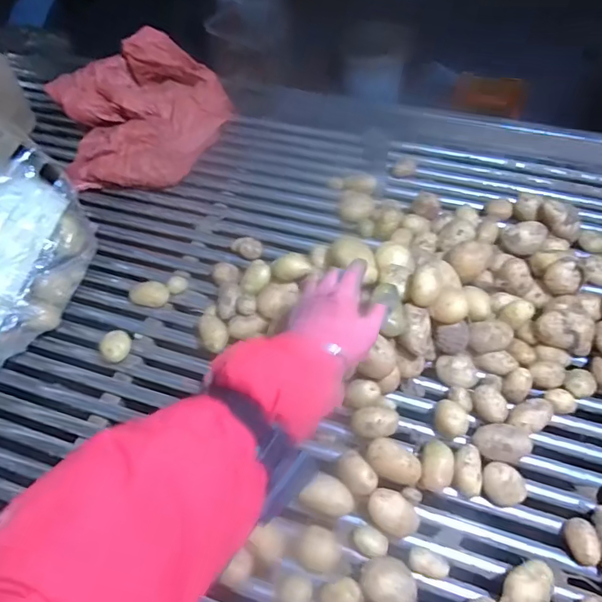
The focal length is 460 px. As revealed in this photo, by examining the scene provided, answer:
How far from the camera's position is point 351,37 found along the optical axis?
80.67 inches

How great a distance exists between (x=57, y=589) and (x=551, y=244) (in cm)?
69.1

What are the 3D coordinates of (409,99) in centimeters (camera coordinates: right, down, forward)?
(51.1, -95.1, 214.4)

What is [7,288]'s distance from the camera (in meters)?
0.584

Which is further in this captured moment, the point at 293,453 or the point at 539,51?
the point at 539,51

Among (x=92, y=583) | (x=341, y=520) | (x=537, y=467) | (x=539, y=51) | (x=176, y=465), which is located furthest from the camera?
(x=539, y=51)

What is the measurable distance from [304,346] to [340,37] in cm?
204.8

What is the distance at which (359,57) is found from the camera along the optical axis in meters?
2.082

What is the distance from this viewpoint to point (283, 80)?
6.113ft

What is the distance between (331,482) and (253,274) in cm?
30.3

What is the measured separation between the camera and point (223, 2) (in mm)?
1738

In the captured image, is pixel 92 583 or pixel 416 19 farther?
pixel 416 19

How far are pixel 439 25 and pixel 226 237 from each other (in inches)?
73.16

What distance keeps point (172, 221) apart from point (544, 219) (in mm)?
588

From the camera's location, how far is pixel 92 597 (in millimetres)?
241

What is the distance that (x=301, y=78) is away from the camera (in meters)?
1.939

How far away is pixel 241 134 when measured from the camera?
0.890 meters

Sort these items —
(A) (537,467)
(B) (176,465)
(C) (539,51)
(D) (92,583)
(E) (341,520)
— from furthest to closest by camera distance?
(C) (539,51) → (A) (537,467) → (E) (341,520) → (B) (176,465) → (D) (92,583)

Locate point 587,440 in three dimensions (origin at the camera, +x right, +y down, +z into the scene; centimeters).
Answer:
(33.9, 16.5, 54.7)

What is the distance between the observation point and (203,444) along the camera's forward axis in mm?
329

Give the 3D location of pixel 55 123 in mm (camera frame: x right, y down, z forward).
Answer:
(-500, -362, 927)

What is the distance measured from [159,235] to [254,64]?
1291mm

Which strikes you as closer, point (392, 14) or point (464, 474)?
point (464, 474)
